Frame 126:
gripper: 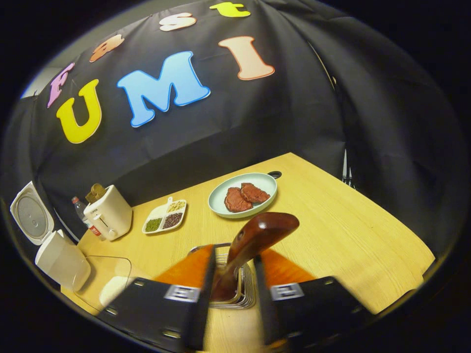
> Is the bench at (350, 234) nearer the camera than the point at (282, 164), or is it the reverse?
the bench at (350, 234)
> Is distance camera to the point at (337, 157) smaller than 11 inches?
no
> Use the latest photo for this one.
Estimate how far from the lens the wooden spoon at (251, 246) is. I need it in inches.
3.6 inches
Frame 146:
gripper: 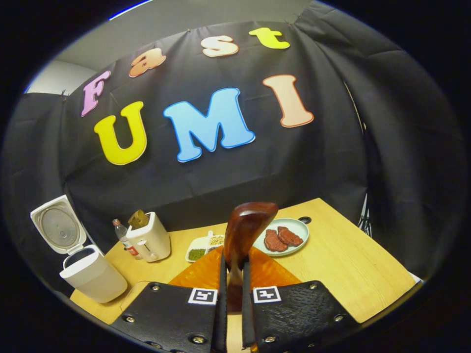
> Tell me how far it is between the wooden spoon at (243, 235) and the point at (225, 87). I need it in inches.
29.8 inches
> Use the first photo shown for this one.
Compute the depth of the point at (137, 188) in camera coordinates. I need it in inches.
25.0 inches
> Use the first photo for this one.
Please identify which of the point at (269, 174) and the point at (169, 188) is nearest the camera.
the point at (269, 174)
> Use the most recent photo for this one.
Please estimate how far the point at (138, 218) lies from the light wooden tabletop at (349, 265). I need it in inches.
30.0 inches
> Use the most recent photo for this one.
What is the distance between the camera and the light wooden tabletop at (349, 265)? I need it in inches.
10.6 inches
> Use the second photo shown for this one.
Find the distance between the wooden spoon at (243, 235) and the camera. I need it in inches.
3.4 inches
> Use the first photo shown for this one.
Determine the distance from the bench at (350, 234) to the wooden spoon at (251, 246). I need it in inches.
9.9 inches
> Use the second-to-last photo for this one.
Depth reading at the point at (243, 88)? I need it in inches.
22.0 inches
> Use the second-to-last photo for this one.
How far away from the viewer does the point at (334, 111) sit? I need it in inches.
22.5 inches
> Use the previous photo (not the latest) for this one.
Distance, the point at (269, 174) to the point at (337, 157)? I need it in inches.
17.3 inches
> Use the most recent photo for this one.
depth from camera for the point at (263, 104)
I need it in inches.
25.5 inches
